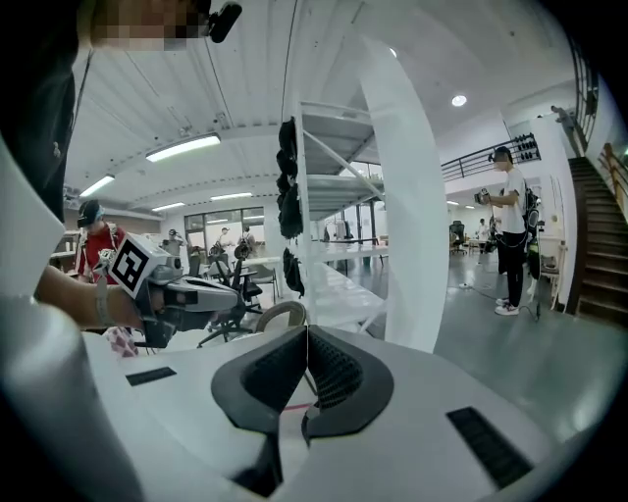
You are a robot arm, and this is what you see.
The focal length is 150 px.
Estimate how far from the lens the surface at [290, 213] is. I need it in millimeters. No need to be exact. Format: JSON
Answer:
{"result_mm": 679}
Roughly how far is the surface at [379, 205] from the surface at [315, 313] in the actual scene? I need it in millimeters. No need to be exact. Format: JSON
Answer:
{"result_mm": 5183}
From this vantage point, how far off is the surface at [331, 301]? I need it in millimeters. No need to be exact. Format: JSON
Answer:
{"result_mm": 1099}
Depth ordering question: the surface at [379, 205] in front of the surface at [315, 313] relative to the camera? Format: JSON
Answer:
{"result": false}
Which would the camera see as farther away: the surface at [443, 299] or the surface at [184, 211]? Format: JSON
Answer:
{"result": "surface at [184, 211]"}
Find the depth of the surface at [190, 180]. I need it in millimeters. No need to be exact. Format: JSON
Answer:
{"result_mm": 2822}
